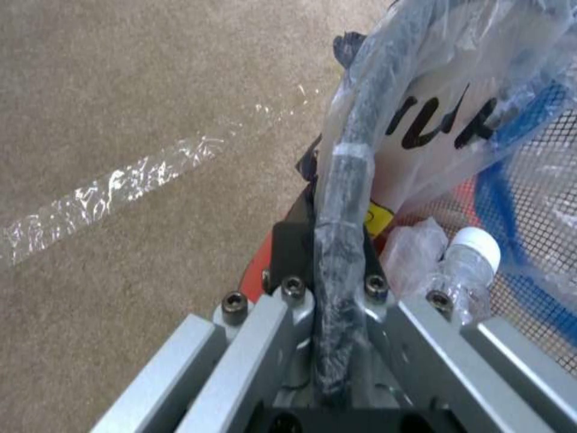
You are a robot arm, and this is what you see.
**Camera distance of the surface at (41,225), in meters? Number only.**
0.376

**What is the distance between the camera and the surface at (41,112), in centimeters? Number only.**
42.5

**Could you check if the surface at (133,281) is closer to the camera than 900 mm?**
Yes

